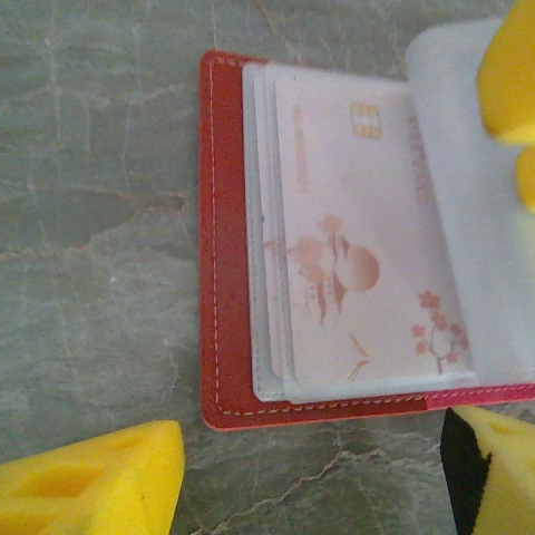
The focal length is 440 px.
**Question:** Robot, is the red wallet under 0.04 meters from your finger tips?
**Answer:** yes

